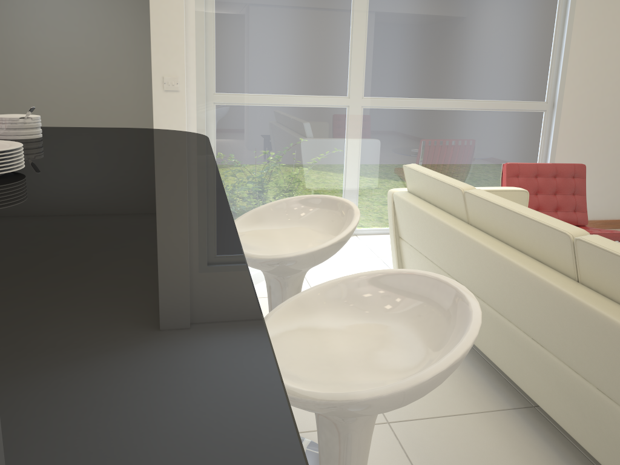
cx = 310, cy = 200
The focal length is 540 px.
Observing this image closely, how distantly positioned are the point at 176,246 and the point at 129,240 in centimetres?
6

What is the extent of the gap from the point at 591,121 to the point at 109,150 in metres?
5.08

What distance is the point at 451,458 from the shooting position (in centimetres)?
208

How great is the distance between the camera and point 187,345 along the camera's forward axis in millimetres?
406

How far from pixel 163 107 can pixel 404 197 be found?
2.15 metres

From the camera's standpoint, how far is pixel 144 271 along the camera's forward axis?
0.56 meters

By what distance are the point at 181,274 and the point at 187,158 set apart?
80cm

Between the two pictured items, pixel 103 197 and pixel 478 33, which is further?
pixel 478 33

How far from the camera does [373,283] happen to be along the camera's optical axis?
1229 millimetres

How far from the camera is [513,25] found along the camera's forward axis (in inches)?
194

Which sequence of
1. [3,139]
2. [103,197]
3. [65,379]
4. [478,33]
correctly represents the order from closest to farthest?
[65,379] → [103,197] → [3,139] → [478,33]

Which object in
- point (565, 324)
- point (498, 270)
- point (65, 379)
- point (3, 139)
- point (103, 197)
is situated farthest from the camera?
point (498, 270)

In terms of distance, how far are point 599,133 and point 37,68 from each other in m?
7.37

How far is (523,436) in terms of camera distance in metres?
2.22

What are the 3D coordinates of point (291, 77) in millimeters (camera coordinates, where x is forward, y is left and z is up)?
(4593, 158, 1054)

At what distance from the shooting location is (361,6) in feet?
15.0

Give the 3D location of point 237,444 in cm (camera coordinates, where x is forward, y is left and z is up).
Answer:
(30, 4, -14)

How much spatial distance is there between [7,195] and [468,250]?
2.04 meters

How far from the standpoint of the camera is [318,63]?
4.61 meters

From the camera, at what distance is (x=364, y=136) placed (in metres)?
4.85

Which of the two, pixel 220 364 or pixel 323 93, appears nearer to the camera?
pixel 220 364

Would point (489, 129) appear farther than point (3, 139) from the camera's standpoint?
Yes

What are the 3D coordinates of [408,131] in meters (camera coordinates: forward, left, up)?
(4.93, -0.90, 0.64)
